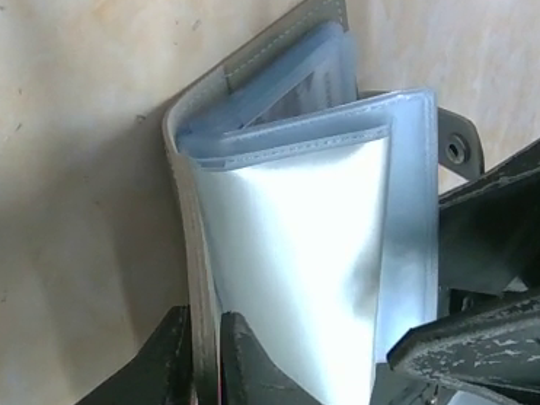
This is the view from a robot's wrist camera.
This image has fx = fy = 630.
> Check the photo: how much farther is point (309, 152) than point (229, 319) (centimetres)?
2.3
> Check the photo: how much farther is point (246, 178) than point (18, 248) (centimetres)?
2.2
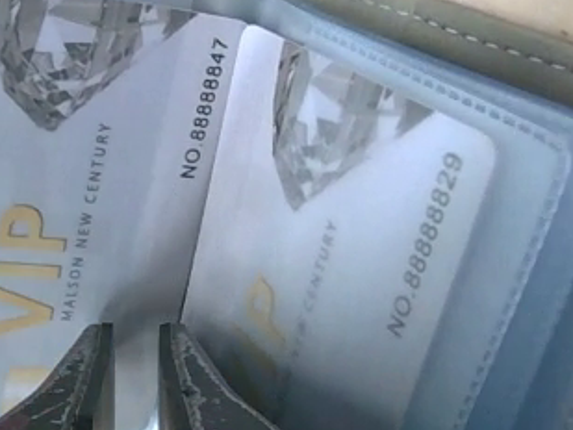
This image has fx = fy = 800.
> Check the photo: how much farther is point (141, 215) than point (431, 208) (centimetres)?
3.1
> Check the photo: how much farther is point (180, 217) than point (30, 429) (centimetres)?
5.1
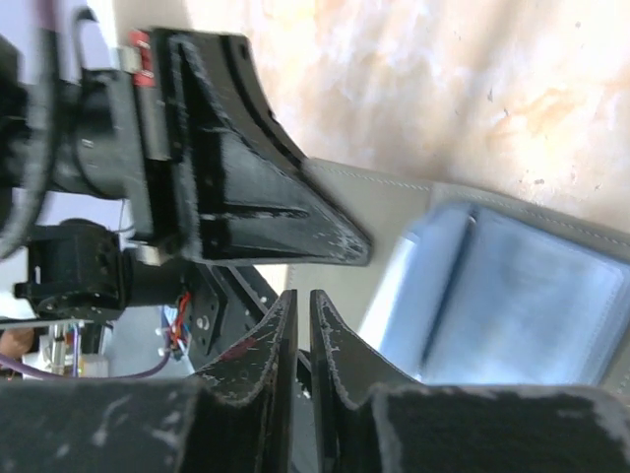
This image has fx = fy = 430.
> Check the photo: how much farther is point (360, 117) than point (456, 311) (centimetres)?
7.3
